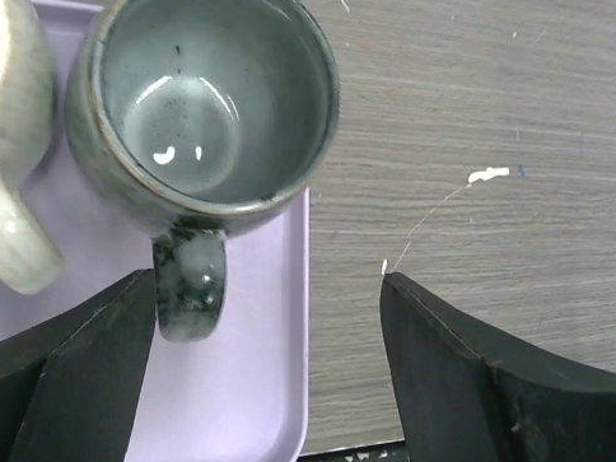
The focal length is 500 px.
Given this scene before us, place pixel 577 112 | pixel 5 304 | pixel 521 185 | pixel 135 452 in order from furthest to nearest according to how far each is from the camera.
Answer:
pixel 577 112 > pixel 521 185 > pixel 135 452 > pixel 5 304

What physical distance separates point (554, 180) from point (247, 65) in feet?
0.749

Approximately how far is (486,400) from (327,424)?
19.9cm

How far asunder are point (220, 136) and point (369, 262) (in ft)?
0.348

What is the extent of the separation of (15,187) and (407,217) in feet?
0.647

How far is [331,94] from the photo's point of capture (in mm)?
176

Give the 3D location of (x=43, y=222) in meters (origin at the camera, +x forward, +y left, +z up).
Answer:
(0.208, 0.114, 0.004)

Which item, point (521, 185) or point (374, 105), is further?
point (521, 185)

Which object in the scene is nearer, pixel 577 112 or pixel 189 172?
pixel 189 172

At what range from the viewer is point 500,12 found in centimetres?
31.4

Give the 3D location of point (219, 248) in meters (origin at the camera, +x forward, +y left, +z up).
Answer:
(0.162, 0.029, -0.006)

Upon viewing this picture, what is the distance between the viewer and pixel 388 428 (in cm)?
27.7

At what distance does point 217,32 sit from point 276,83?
3.0 cm

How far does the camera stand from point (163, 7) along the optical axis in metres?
0.160

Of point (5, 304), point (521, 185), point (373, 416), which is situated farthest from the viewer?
point (521, 185)

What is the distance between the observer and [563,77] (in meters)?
0.334

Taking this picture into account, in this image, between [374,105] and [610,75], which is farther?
[610,75]

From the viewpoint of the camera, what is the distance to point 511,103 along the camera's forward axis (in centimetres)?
31.6

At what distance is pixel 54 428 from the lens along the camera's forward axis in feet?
0.258

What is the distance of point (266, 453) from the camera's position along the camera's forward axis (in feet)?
0.800

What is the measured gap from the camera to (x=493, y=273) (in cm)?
30.7

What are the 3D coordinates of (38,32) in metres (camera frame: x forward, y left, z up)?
(0.148, 0.084, 0.062)

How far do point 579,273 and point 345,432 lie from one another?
189 millimetres
